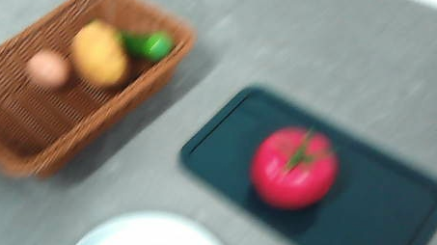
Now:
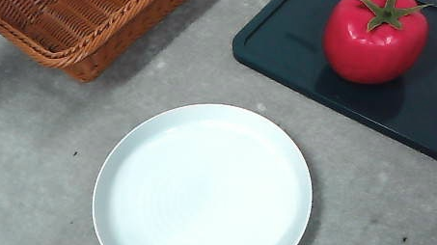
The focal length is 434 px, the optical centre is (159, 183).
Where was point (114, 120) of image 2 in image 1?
[69, 219]
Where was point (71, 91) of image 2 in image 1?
[30, 185]
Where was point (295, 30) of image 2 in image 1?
[233, 146]
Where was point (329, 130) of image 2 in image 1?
out of view
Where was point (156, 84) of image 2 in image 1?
[110, 186]
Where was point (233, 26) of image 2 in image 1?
[180, 135]
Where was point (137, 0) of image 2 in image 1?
[95, 115]
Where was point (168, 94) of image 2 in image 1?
[120, 196]
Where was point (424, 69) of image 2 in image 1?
[336, 195]
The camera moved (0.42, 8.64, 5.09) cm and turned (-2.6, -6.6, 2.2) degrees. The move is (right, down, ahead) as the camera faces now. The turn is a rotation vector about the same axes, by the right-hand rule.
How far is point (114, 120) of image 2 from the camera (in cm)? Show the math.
In image 1: (69, 219)
Lens distortion: small
Without the rotation = (69, 219) rotated by (2.6, 6.6, -2.2) degrees = (121, 201)
Disparity in y = 201 - 120 = 81 px
Pixels from centre = 201 - 183 = 18 px
Depth = (focal length * move down - pixels from centre * move ahead) / disparity = (434 * 8.64 - 18 * 5.09) / 81 = (3749.76 - 91.62) / 81 = 3658.14 / 81 = 45.2 cm
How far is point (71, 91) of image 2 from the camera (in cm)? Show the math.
In image 1: (30, 185)
Lens distortion: small
Without the rotation = (30, 185) rotated by (2.6, 6.6, -2.2) degrees = (83, 169)
Disparity in y = 169 - 91 = 78 px
Pixels from centre = 169 - 183 = -14 px
Depth = (focal length * move down - pixels from centre * move ahead) / disparity = (434 * 8.64 - (-14) * 5.09) / 78 = (3749.76 - (-71.26)) / 78 = 3821.02 / 78 = 49.0 cm
